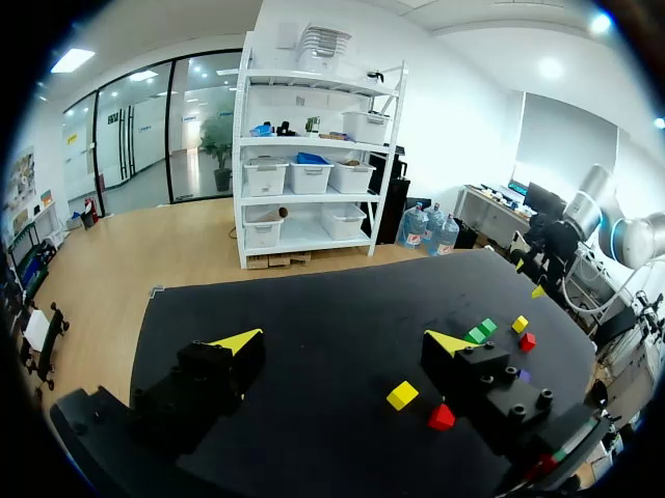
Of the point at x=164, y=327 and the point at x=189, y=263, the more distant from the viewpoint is the point at x=189, y=263.
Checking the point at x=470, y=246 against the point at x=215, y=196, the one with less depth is the point at x=470, y=246.
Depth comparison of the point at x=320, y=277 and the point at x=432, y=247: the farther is the point at x=432, y=247.
